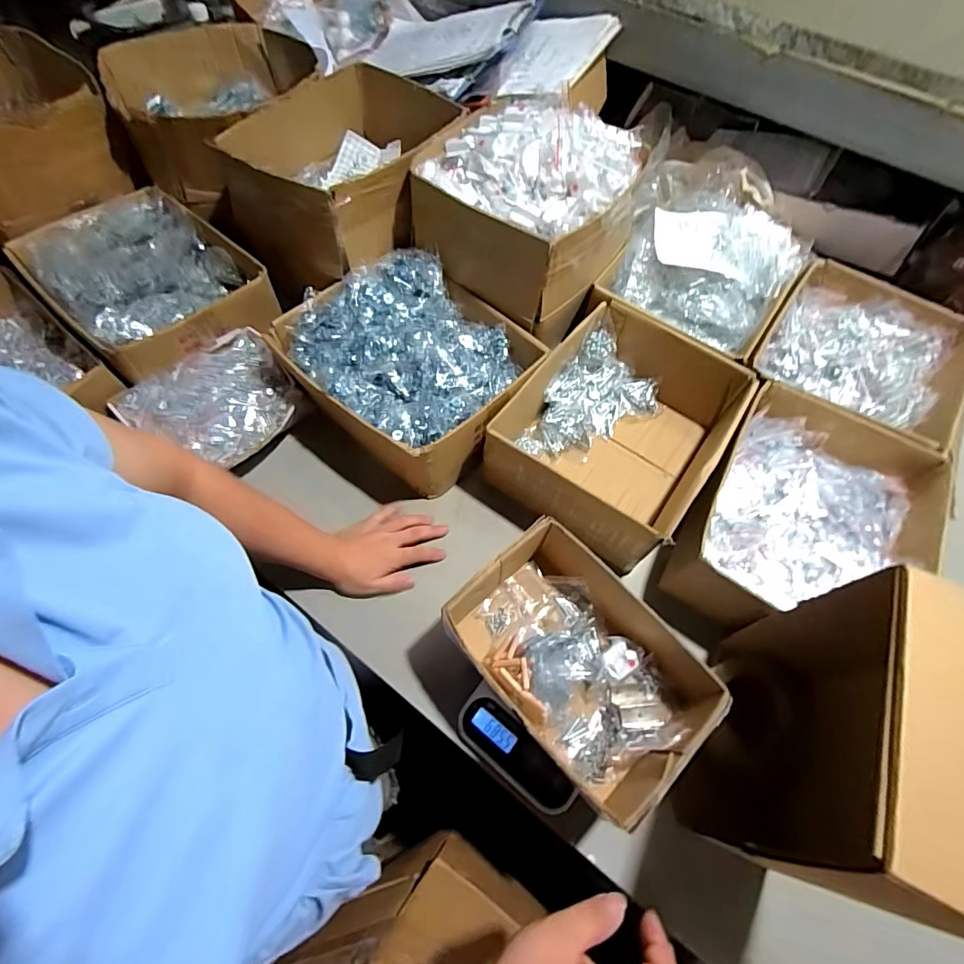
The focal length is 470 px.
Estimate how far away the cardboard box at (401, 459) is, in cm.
69.8
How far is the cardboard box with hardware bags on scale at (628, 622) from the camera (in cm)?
50.5
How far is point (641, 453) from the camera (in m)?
0.623
